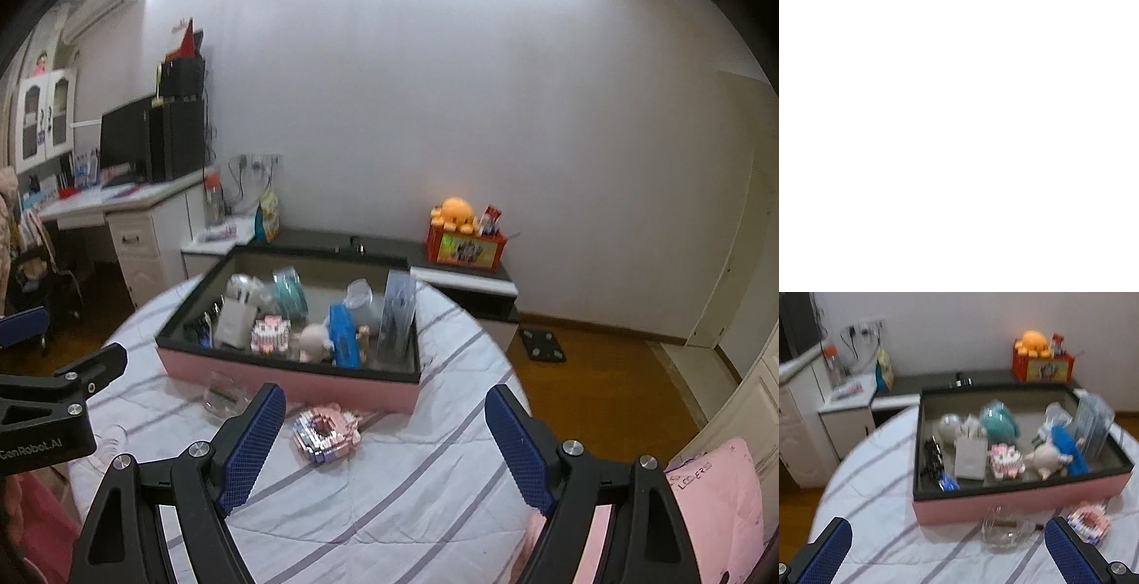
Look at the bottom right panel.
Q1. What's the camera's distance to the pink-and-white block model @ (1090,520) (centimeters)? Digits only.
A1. 22.5

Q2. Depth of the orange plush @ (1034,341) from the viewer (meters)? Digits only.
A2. 1.107

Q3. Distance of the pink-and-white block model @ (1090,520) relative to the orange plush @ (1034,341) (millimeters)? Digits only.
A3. 1094

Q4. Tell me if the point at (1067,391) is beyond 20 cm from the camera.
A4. yes

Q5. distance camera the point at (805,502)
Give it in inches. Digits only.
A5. 43.4

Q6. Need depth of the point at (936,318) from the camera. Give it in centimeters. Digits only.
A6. 118.2

